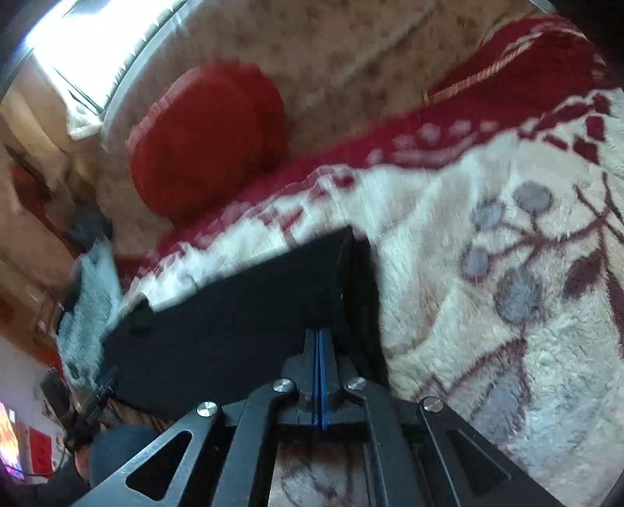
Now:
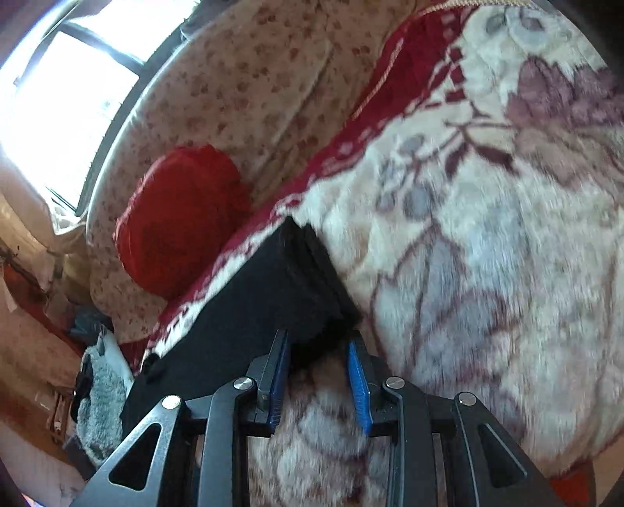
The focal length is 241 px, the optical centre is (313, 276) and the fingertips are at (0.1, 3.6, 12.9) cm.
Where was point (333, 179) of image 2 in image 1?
[408, 175]
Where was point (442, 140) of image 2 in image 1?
[575, 224]
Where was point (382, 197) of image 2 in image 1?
[472, 252]
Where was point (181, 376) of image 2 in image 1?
[172, 344]
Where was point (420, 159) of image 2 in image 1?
[543, 236]
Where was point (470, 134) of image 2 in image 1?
[606, 242]
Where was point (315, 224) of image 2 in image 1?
[371, 231]
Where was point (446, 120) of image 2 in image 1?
[577, 187]
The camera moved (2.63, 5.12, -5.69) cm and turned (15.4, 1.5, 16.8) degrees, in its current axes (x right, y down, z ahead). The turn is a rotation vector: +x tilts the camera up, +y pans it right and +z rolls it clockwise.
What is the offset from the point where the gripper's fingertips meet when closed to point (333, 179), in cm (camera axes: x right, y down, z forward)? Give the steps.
Same point in image 1: (408, 175)
Lens distortion: too large to triangulate
Estimated depth ≈ 22.8 cm
Right of the camera ≈ 2.0 cm
Down from the camera ≈ -9.8 cm
Offset = (right, down, depth) − fingertips = (2.0, -9.8, 22.8) − (0.1, 3.6, 12.9) = (1.9, -13.4, 9.9) cm
Between the fingers? no
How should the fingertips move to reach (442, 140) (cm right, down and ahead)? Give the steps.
Same point in image 1: (575, 224)
Lens distortion: too large to triangulate
Estimated depth ≈ 13.2 cm
Right of the camera ≈ 9.1 cm
Down from the camera ≈ -9.6 cm
Offset = (right, down, depth) − fingertips = (9.1, -9.6, 13.2) − (0.1, 3.6, 12.9) = (9.0, -13.2, 0.3) cm
Between the fingers? no
